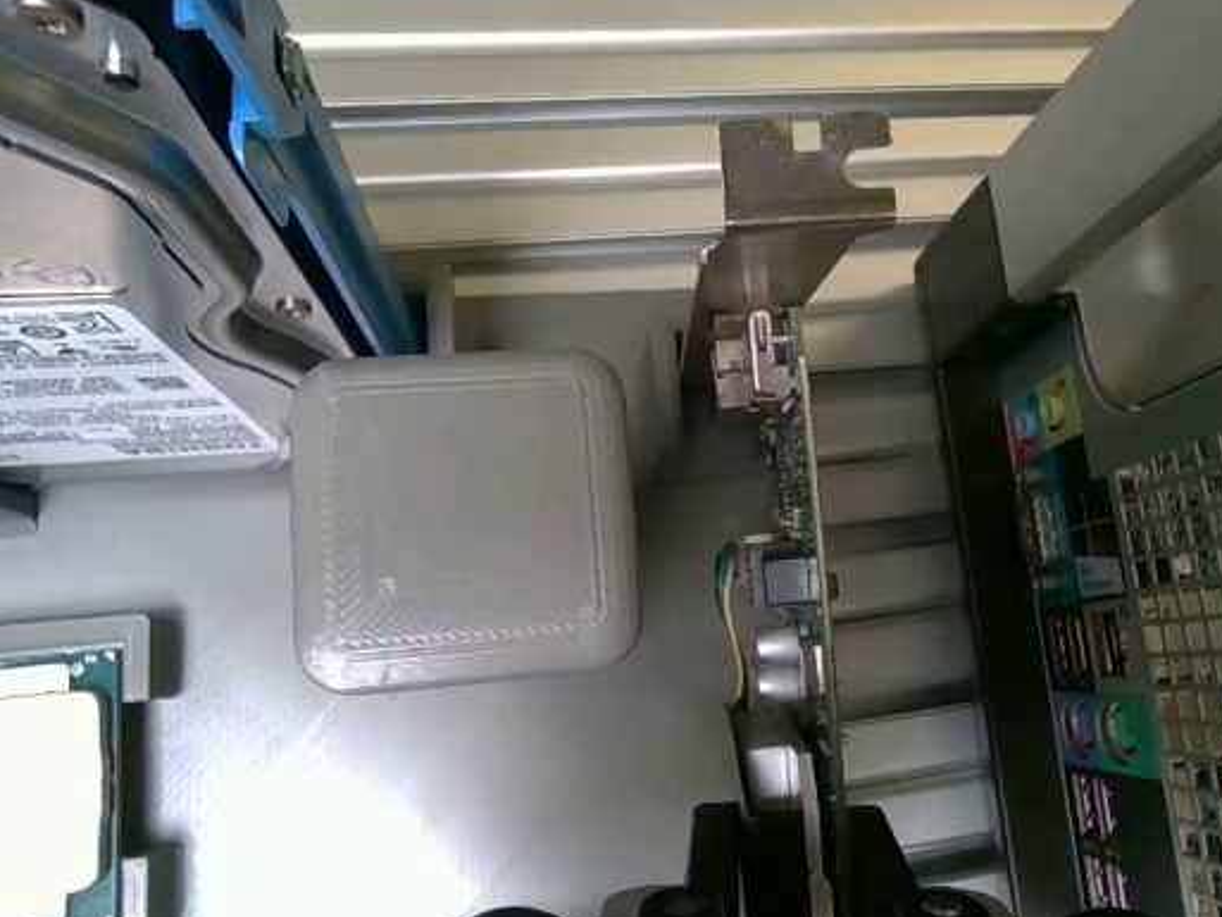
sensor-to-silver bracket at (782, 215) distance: 105 mm
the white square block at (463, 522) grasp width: 28 mm
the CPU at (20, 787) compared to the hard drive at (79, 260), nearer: The hard drive
